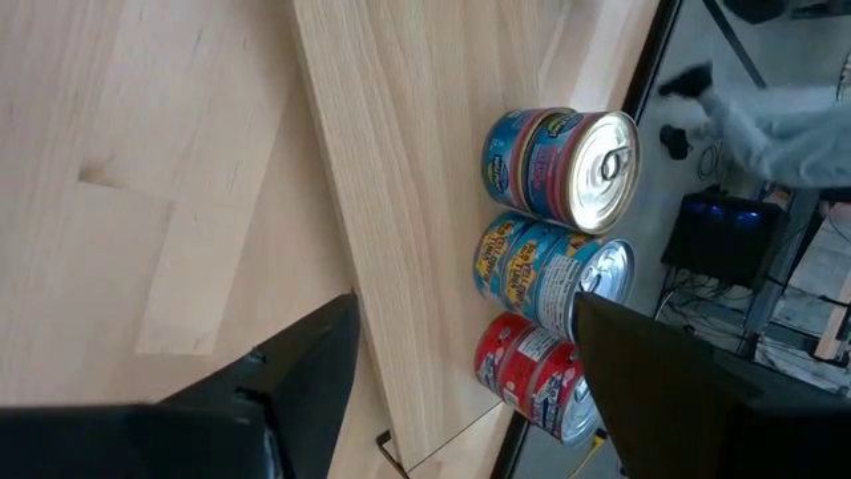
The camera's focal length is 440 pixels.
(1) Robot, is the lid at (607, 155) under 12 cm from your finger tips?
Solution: no
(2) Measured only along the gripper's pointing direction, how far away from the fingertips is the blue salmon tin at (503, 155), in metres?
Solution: ~0.228 m
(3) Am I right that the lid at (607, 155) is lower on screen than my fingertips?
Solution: no
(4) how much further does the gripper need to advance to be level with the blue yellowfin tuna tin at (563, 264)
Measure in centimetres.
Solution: ~18.5 cm
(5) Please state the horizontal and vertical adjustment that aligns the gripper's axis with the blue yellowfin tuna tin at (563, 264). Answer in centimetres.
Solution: right 8.7 cm, then down 7.0 cm
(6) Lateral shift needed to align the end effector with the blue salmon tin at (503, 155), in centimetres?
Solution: right 4.8 cm
